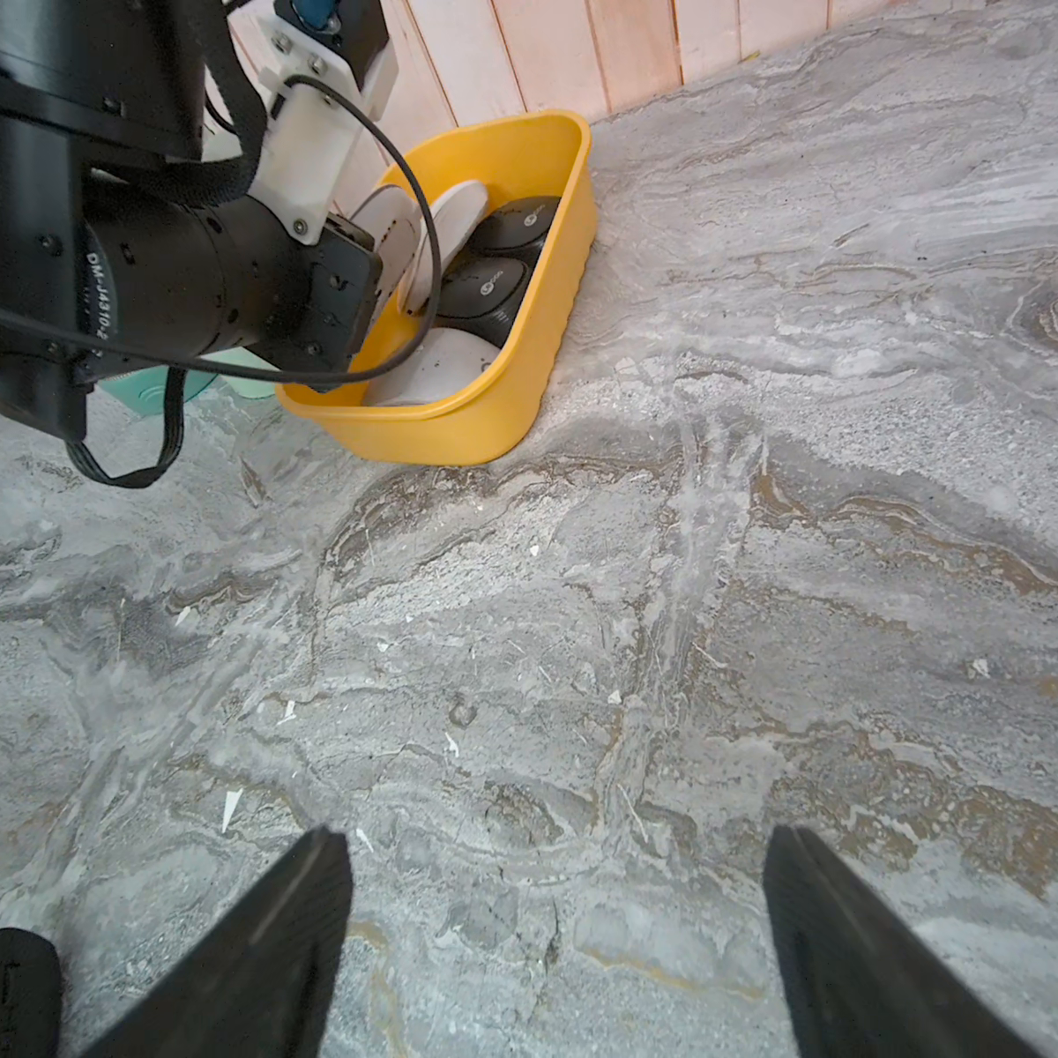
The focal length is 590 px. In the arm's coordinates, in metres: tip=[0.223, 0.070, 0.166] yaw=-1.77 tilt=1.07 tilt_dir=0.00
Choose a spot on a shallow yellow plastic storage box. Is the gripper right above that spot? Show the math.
Shallow yellow plastic storage box: at (528, 156)
Where the gripper would land: (706, 900)
Gap right in the picture ≈ -0.064 m
Gap up in the picture ≈ 0.423 m
Picture right, in the arm's axes = (cos(yaw), sin(yaw)) = (cos(-1.77), sin(-1.77)) = (-0.198, -0.980)
Picture up, in the arm's axes = (-sin(yaw), cos(yaw)) = (0.980, -0.198)
Move = gap right × picture right + gap up × picture up = -0.064 × (-0.198, -0.980) + 0.423 × (0.980, -0.198) = (0.427, -0.021) m
New position = tip + move = (0.223, 0.070) + (0.427, -0.021) = (0.650, 0.049) m
Distance to move = √(0.427² + (-0.021)²) = 0.428 m
Lined up (within 0.02 m)? 0.428 ≥ 0.02, so no
